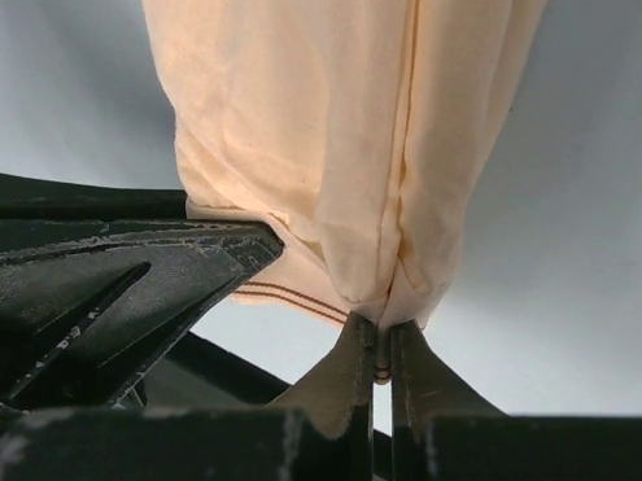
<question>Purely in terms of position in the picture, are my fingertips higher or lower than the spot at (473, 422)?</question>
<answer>higher</answer>
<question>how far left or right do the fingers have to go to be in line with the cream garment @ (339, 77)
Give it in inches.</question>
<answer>0.3 inches to the left</answer>
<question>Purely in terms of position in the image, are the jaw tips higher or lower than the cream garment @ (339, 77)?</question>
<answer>lower</answer>
